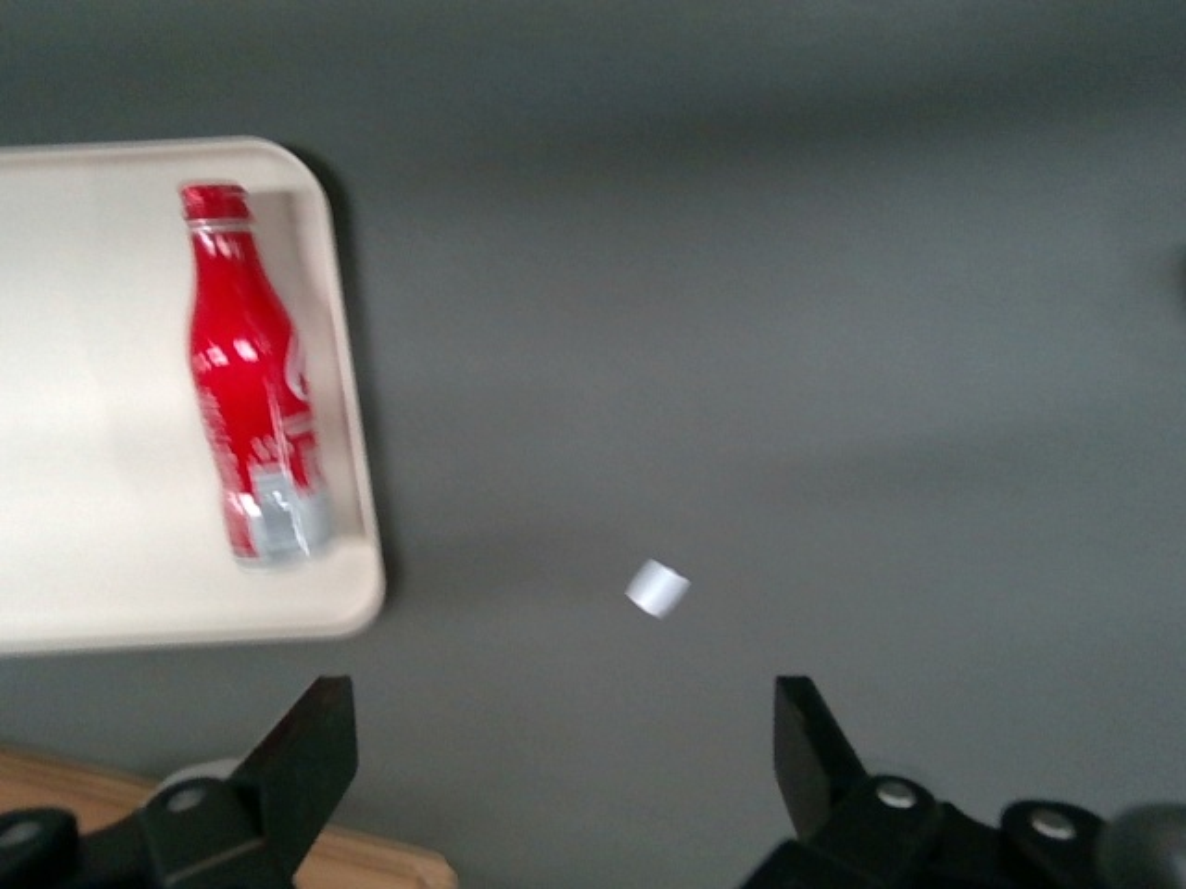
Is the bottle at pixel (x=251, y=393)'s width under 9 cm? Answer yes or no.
Yes
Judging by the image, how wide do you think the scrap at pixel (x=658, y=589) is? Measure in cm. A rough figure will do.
3 cm
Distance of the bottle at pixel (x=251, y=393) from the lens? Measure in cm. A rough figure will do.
33 cm
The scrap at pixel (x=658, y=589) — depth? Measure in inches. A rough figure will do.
17 in
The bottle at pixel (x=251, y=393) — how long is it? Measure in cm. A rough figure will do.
18 cm
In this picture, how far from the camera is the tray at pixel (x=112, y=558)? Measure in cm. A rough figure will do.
41 cm
